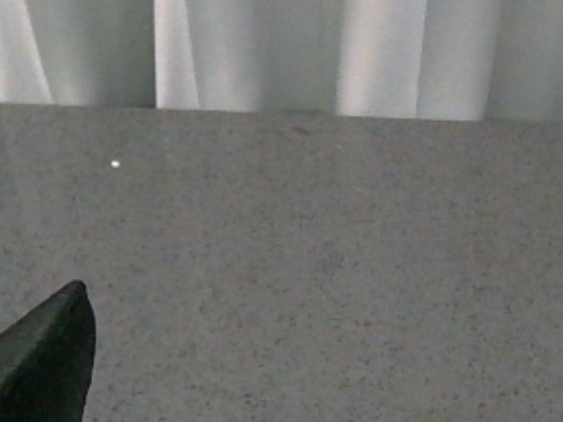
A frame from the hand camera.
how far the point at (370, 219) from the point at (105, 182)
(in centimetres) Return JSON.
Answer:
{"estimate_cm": 19.1}
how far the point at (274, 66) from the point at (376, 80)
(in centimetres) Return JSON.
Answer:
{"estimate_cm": 8.5}
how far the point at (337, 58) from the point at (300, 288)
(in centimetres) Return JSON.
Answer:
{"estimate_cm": 23.2}
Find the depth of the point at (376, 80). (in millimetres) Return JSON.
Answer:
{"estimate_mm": 639}
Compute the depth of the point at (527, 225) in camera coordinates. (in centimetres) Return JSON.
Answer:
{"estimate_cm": 54.6}
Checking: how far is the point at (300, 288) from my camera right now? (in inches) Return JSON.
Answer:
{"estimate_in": 19.7}
